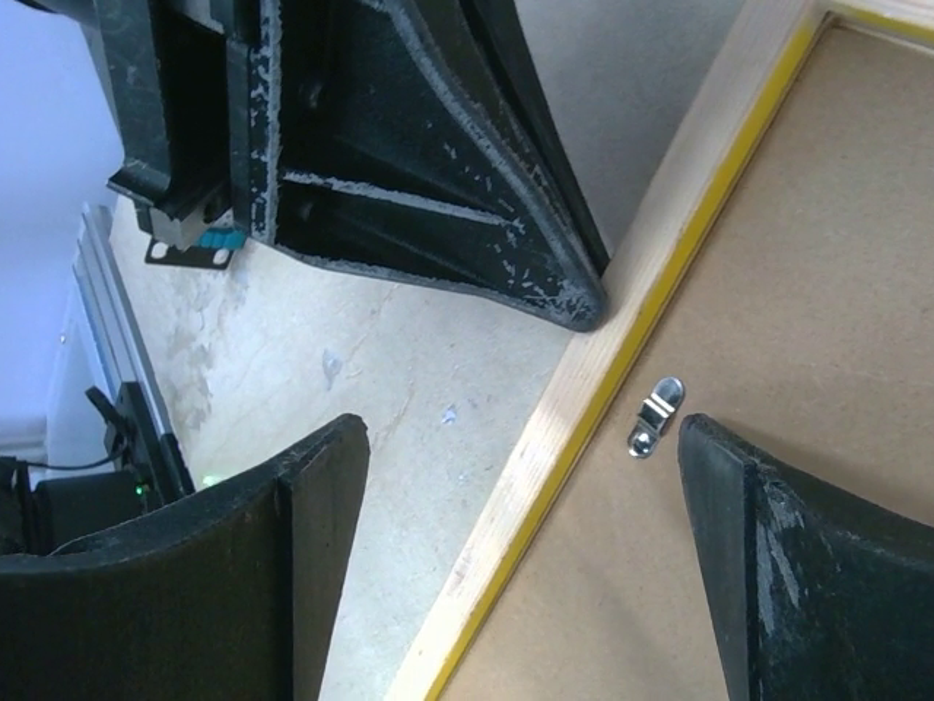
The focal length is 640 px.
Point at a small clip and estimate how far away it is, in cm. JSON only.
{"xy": [657, 409], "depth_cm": 15.8}
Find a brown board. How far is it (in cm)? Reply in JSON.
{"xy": [898, 329], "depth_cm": 12.3}
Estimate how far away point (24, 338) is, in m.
0.62
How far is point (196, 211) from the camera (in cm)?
12.7
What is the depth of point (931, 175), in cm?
11.8
